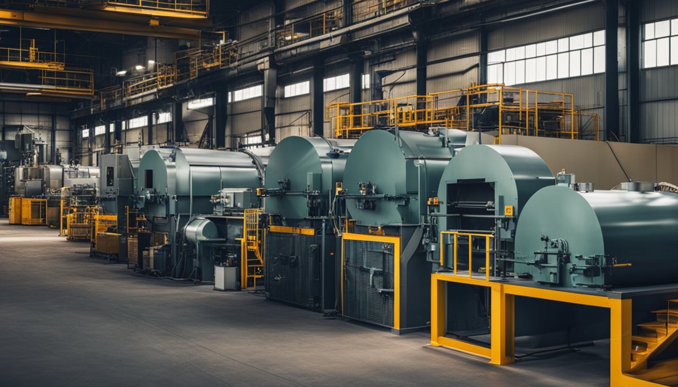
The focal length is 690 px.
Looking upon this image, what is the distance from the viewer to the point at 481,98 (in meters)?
25.6

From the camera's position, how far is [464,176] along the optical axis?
1074 centimetres

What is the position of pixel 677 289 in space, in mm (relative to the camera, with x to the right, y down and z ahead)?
(4162, 1183, 8621)

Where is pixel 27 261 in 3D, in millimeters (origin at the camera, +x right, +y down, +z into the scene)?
(-10224, 2248, 22224)

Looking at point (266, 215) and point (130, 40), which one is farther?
point (130, 40)

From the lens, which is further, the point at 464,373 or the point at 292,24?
the point at 292,24

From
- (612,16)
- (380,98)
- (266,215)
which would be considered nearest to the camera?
(266,215)

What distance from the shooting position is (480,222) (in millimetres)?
11219

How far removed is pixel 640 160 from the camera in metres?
20.3

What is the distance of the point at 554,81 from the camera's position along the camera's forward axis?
2428 cm

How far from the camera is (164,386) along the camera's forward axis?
27.7ft

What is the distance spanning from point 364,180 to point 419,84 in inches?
650

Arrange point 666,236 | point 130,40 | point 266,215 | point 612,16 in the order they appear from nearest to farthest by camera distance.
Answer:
point 666,236 < point 266,215 < point 612,16 < point 130,40

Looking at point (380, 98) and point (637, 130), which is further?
point (380, 98)

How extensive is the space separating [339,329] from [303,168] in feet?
12.5

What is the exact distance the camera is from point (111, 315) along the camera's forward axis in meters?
13.2

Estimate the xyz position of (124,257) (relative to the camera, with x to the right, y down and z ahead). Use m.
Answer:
(-7.38, 2.19, 23.43)

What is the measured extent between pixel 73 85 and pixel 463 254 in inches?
2107

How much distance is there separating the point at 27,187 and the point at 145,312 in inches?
1292

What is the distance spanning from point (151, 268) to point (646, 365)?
47.1ft

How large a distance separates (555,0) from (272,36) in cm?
1793

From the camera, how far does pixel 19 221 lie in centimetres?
4242

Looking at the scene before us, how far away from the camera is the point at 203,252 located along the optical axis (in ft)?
59.6
